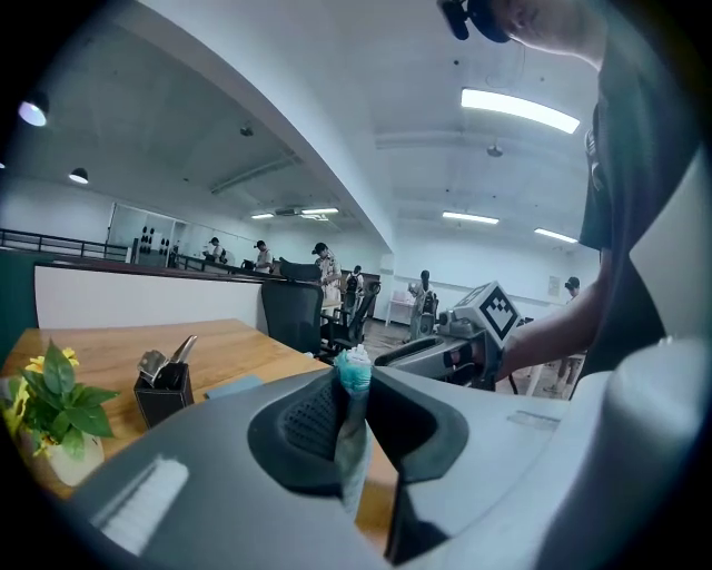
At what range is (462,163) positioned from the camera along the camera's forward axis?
6.985ft

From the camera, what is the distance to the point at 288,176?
3.396 meters

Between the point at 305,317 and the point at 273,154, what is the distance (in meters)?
3.473

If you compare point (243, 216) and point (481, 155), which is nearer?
point (481, 155)

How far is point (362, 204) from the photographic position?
2227mm

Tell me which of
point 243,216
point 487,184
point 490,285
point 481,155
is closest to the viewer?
point 490,285

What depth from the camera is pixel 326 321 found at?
1.805 metres

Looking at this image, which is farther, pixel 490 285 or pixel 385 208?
pixel 385 208

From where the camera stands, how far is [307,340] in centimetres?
115.6

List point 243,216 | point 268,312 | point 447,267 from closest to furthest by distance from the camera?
point 268,312, point 447,267, point 243,216

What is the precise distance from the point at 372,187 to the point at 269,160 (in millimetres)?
2388

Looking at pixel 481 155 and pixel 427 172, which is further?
pixel 427 172

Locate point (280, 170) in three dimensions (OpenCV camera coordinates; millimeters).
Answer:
(-1697, -2587, 3200)

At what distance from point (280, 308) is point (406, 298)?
4.035m

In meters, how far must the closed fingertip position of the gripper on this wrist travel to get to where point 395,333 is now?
4.149

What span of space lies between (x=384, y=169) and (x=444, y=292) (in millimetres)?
3372

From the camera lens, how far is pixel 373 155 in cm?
230.1

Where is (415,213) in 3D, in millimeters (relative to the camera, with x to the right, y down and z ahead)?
(1598, -1885, 4101)

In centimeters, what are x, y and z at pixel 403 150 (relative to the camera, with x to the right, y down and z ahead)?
(78.7, -219.0, 225.8)

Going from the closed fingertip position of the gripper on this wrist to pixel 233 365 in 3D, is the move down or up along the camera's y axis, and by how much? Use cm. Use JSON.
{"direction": "down", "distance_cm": 20.2}

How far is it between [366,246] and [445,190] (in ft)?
8.586

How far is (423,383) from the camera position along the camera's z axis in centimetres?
7.4

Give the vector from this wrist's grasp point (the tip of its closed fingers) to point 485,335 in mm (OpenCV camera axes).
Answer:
(141, 6, 48)

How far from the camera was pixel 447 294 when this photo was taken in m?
4.202

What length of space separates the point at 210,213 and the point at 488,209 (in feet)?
25.063

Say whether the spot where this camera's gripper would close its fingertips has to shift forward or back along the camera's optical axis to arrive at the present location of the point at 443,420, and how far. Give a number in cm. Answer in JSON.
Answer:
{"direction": "back", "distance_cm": 6.3}

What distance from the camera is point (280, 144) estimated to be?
2.384 meters
